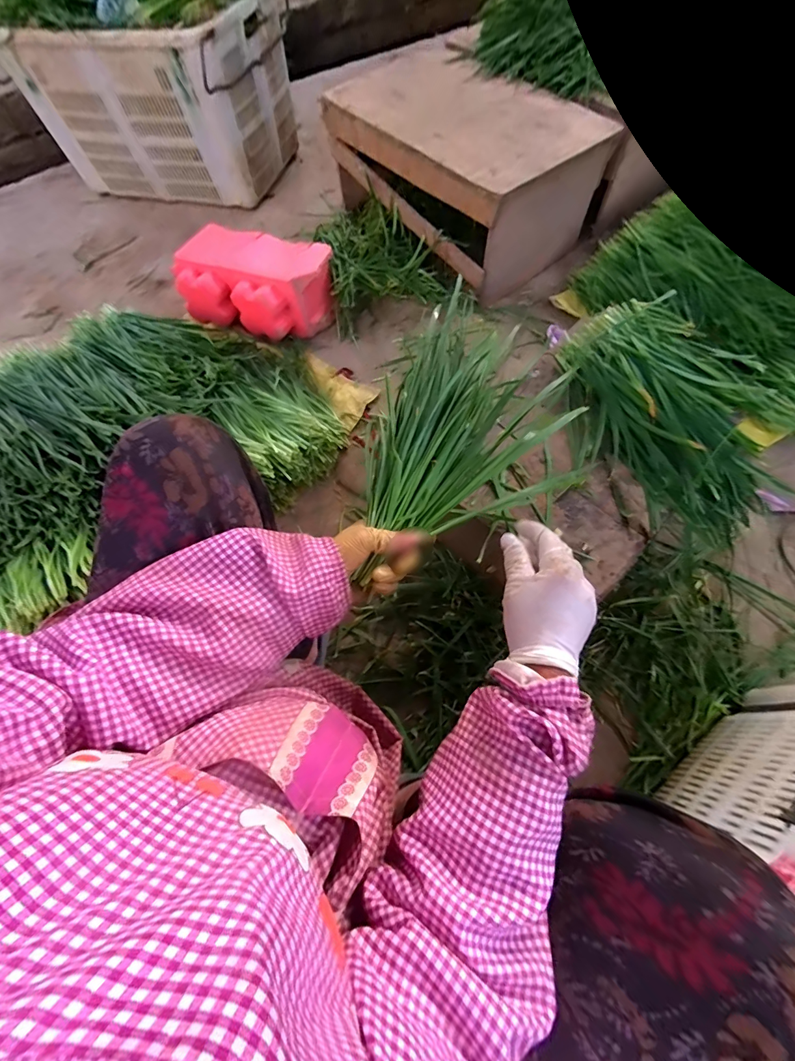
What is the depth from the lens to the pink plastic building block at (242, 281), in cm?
98.2
